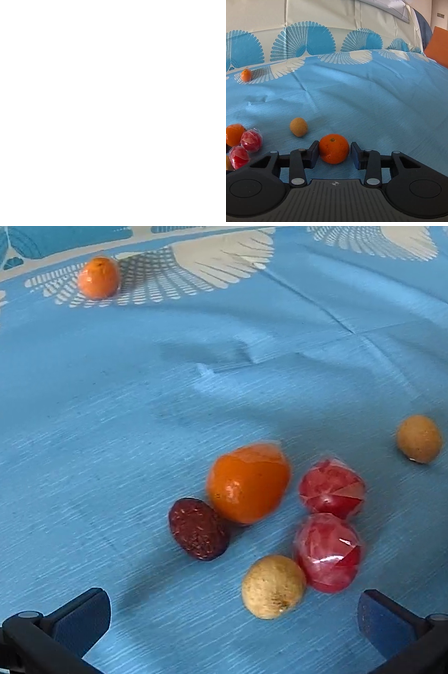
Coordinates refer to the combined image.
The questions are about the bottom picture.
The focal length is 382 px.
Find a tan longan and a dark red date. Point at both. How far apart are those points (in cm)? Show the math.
Tan longan: at (273, 587), depth ≈ 14.5 cm
Dark red date: at (199, 529), depth ≈ 16.5 cm
Gap in the image plane ≈ 3.7 cm
Depth gap = 16.5 - 14.5 = 2.0 cm
Straight-line distance = √(gap in the image plane² + depth gap²) = √(3.7² + 2.0²) = 4.2 cm
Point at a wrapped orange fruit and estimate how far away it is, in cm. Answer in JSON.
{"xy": [248, 484], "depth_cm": 16.5}
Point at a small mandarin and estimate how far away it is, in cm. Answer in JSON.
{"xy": [99, 277], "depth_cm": 27.1}
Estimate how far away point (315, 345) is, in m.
0.255
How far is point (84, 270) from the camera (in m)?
0.266
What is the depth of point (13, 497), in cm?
18.5
